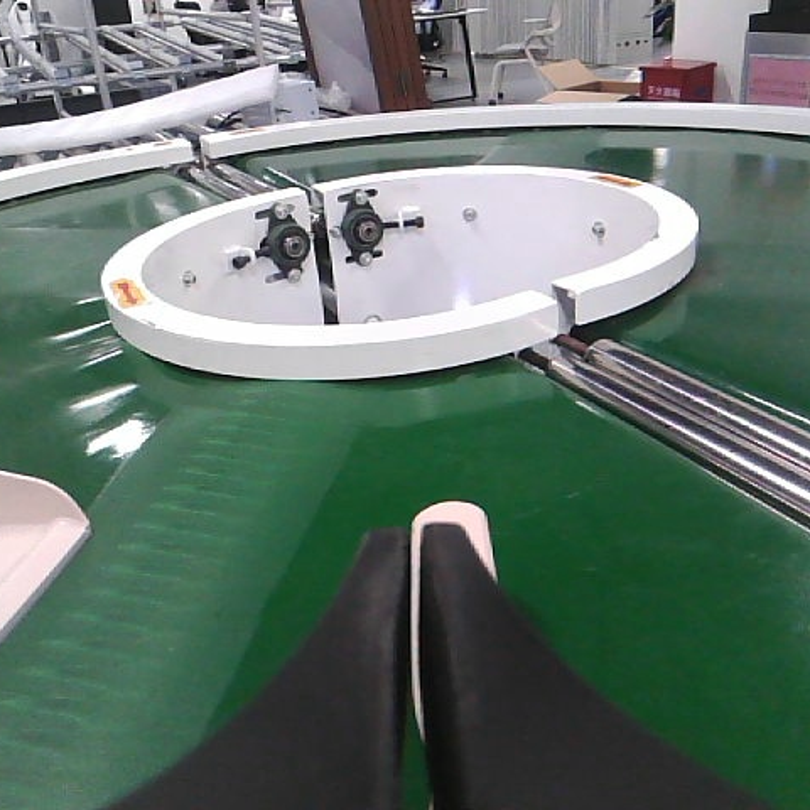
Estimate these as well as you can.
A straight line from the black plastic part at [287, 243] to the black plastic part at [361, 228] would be 4.5 in long.
